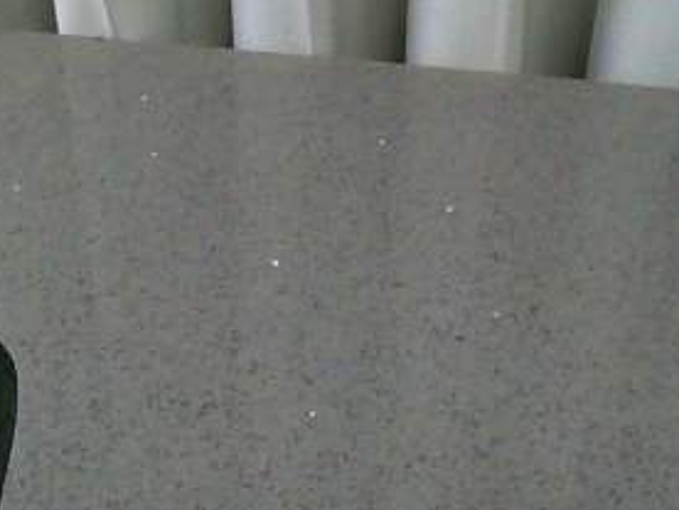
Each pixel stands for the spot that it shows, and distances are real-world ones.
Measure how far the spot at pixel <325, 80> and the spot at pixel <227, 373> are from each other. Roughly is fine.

305 millimeters.

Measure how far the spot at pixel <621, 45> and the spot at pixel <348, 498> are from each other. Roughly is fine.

417 millimeters.

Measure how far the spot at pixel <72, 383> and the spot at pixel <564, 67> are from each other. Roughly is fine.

447 millimeters.

